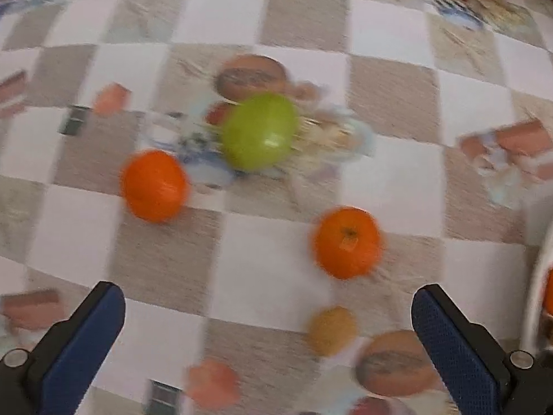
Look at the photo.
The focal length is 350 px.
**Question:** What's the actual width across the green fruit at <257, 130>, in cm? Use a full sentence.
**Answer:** The green fruit at <257, 130> has a width of 5 centimeters.

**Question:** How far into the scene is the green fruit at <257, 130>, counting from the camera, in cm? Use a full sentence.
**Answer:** The distance from the camera to the green fruit at <257, 130> is 18 centimeters.

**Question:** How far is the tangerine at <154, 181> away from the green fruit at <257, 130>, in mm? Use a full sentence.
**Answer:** The distance from the tangerine at <154, 181> to the green fruit at <257, 130> is 61 millimeters.

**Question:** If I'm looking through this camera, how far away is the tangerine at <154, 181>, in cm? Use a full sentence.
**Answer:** The distance between the lens and the tangerine at <154, 181> is 18 centimeters.

